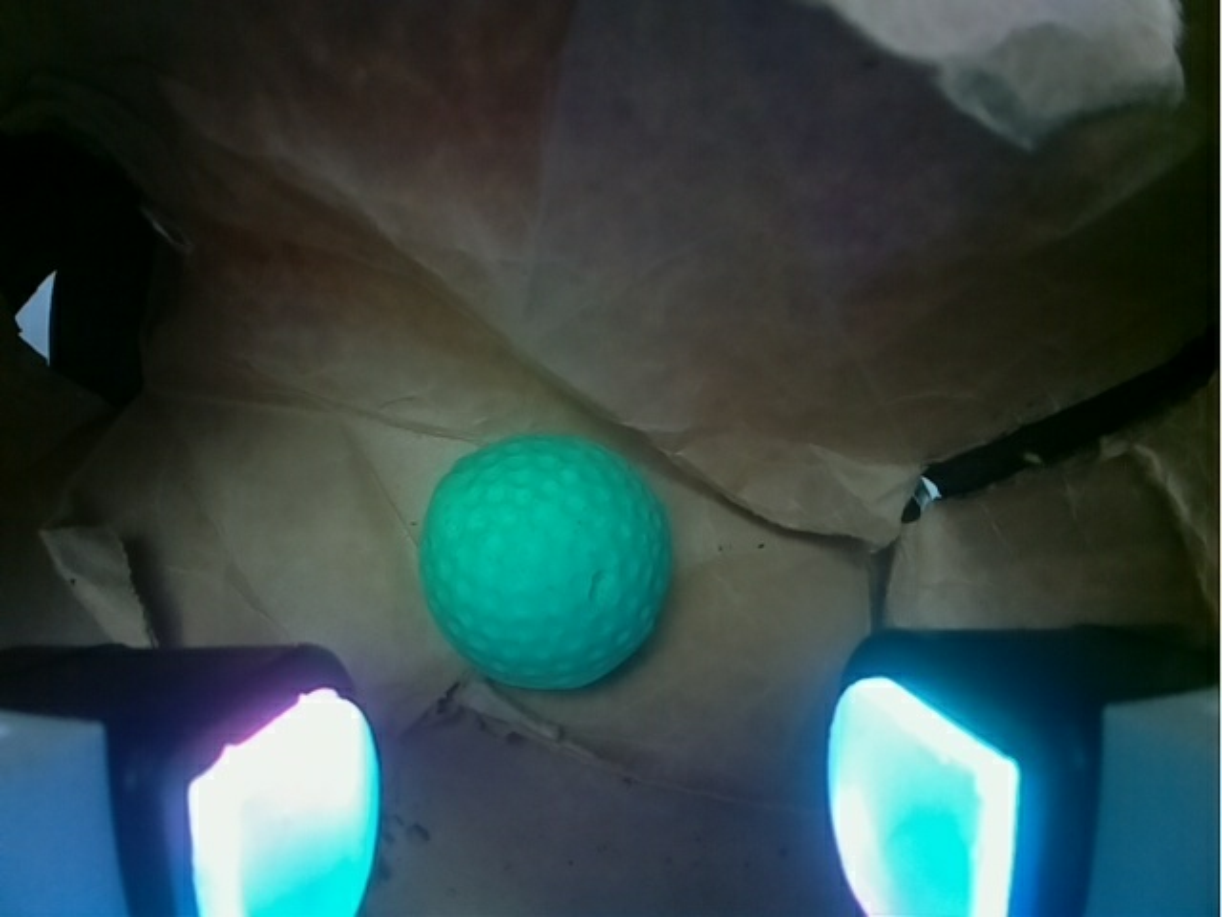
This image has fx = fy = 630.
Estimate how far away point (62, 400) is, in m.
0.107
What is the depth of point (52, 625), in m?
0.097
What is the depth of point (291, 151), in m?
0.070
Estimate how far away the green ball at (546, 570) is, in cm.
9.0
